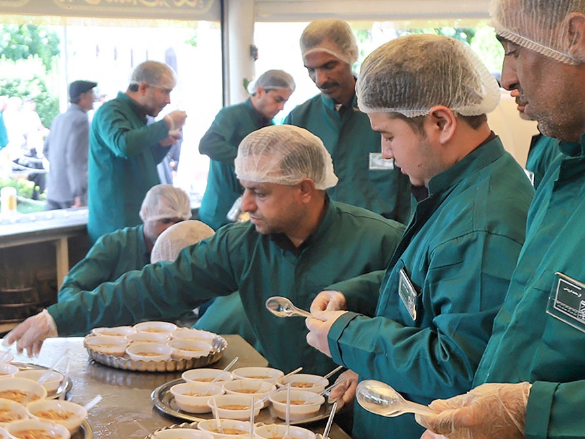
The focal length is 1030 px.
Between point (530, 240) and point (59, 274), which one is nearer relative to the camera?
point (530, 240)

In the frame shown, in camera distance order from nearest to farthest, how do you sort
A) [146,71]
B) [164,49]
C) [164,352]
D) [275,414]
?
[275,414], [164,352], [146,71], [164,49]

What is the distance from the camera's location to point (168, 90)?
6.01 m

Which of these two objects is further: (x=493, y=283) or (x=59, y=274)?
(x=59, y=274)

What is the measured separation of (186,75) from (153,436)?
5359mm

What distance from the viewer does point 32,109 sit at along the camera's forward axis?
675 centimetres

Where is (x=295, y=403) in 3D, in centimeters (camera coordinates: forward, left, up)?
(257, -1, -46)

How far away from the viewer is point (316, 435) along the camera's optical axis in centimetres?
230

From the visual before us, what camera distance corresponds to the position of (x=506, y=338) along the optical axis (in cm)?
174

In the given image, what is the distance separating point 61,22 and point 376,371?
4476 millimetres

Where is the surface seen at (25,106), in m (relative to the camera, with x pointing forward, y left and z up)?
(6.71, 1.75, 0.74)

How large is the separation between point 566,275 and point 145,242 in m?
3.39

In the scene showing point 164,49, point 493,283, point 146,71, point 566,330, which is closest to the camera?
point 566,330

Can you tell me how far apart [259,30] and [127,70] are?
3.27 feet

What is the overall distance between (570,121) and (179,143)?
5916 millimetres

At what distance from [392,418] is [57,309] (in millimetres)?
1353

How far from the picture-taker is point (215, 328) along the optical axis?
13.2 ft

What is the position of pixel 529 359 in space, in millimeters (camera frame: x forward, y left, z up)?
(1691, -386, -229)

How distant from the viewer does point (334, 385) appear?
8.96ft

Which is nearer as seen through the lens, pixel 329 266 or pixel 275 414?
pixel 275 414

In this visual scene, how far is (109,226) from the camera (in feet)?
20.3

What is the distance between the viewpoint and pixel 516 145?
19.5 ft

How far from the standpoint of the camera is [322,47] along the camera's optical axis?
4820mm
